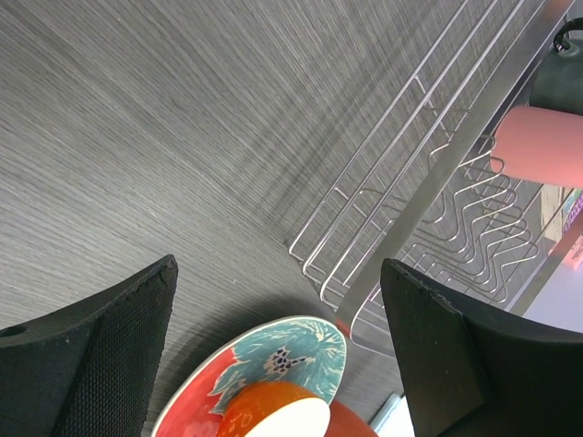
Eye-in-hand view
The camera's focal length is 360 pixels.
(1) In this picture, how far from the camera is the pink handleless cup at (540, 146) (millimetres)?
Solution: The distance from the camera to the pink handleless cup at (540, 146) is 352 millimetres.
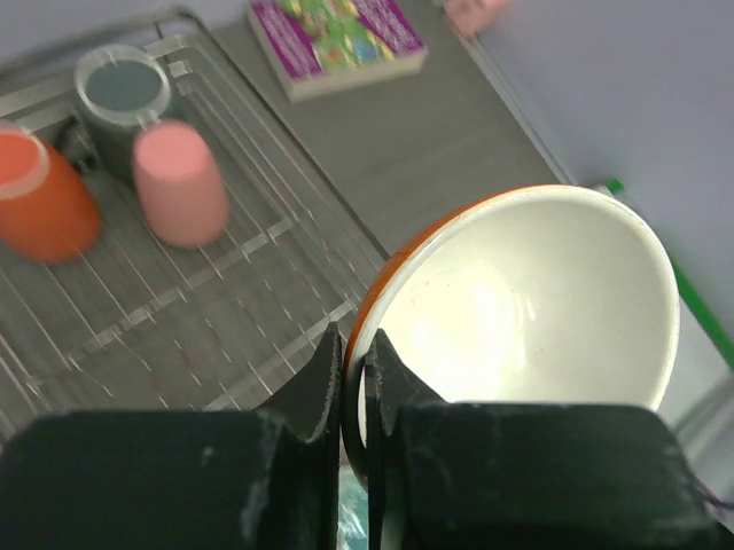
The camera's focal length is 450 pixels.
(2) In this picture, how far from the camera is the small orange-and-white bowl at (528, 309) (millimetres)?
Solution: The distance from the camera to the small orange-and-white bowl at (528, 309) is 172 millimetres.
